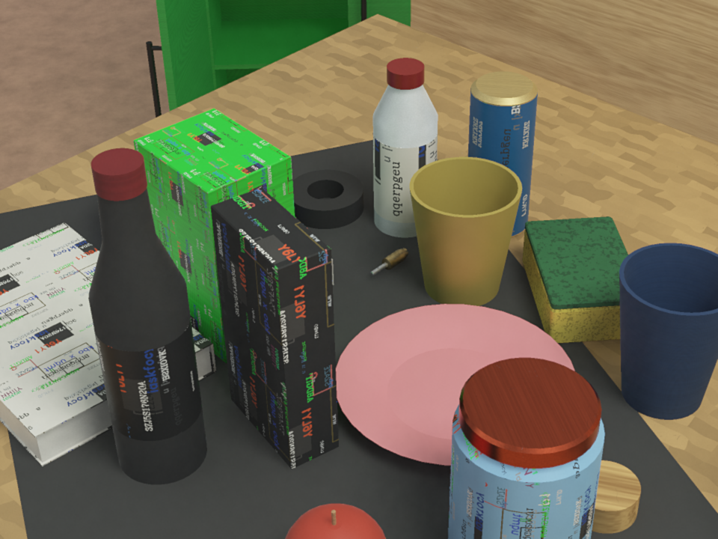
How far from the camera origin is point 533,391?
0.69 m

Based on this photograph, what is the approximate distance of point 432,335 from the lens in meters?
0.92

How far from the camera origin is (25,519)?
792 mm

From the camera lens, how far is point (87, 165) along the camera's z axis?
1145mm

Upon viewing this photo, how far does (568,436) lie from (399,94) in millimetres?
396

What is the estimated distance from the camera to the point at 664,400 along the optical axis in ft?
2.76

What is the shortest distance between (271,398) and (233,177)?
0.15 metres

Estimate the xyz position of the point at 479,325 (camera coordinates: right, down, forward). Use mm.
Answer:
(91, 42, 924)

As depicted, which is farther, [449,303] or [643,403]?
[449,303]

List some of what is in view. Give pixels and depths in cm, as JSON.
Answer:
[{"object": "plug", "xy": [391, 260], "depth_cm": 99.8}, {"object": "box", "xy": [277, 324], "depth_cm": 75.4}]

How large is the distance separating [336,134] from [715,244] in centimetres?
37.1

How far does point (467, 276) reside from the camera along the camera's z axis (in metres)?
0.94

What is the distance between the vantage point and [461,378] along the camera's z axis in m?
0.89

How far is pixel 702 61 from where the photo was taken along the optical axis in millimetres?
1207

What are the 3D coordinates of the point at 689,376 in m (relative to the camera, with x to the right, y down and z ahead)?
(0.222, 0.072, 0.826)

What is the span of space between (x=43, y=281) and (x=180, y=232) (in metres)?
0.14

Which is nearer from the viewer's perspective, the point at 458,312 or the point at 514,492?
the point at 514,492

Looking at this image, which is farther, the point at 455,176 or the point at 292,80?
the point at 292,80
